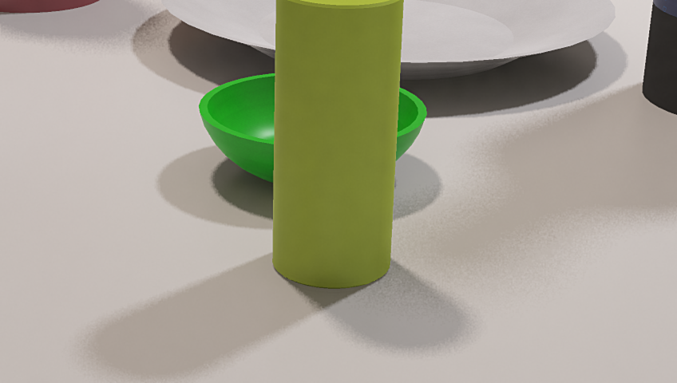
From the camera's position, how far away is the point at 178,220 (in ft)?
1.463

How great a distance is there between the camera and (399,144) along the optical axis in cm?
46.0

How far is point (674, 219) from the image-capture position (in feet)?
1.507

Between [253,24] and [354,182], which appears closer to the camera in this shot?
[354,182]

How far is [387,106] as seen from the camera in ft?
1.275

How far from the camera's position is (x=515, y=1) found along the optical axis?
2.242 ft

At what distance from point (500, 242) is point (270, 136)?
0.110 meters

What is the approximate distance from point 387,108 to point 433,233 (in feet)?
0.224

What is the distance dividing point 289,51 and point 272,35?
256 millimetres

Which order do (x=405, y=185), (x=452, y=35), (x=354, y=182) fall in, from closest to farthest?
1. (x=354, y=182)
2. (x=405, y=185)
3. (x=452, y=35)

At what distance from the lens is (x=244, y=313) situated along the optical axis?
0.387 meters

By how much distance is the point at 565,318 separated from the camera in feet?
1.282

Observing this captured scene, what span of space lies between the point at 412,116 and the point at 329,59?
0.382ft

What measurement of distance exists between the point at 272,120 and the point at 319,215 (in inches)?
4.83

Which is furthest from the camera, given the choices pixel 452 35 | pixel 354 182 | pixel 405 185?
pixel 452 35

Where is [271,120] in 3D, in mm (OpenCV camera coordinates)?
(-25, -27, 510)

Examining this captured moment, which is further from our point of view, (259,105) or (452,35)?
(452,35)

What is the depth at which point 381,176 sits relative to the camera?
39.6cm

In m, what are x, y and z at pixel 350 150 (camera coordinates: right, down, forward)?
(0.004, -0.012, 0.386)

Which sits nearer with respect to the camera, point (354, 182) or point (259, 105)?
point (354, 182)

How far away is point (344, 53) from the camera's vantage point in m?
0.375

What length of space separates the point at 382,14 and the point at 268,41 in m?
0.254

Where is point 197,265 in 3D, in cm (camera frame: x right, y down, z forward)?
(-4.3, 2.3, 41.6)
